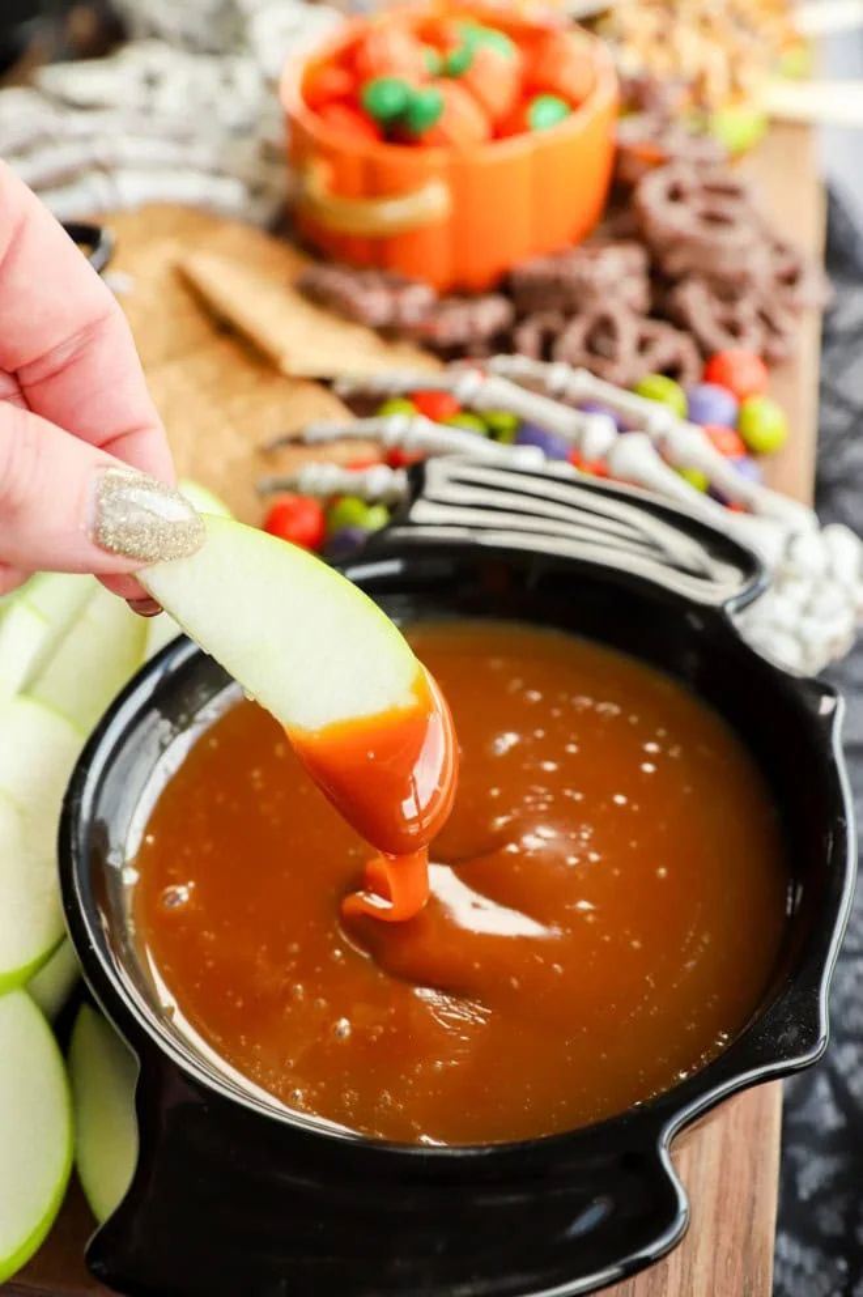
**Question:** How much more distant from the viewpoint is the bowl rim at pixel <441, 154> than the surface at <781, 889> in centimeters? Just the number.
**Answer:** 17.0

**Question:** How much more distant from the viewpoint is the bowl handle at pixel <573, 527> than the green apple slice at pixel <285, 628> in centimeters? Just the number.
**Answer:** 6.8

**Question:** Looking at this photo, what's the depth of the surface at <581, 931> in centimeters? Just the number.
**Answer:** 35.8

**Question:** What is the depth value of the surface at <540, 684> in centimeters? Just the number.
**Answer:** 39.5

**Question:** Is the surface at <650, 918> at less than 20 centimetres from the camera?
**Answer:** no

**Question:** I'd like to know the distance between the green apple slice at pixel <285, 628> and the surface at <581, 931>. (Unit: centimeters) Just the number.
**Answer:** 7.1

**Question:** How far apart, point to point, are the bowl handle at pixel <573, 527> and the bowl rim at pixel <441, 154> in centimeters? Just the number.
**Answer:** 15.7

